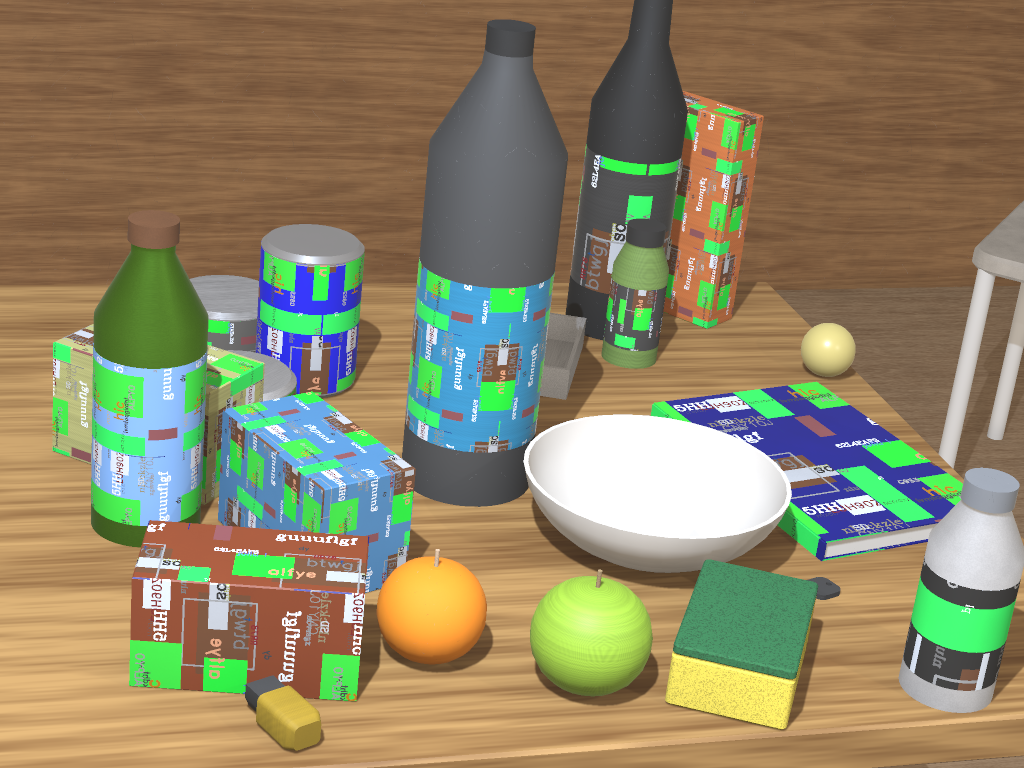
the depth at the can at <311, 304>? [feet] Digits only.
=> 4
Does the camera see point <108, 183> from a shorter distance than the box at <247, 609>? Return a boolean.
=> False
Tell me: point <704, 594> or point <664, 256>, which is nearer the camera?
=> point <704, 594>
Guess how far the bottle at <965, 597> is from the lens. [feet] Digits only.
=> 4
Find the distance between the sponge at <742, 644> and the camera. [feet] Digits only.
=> 4
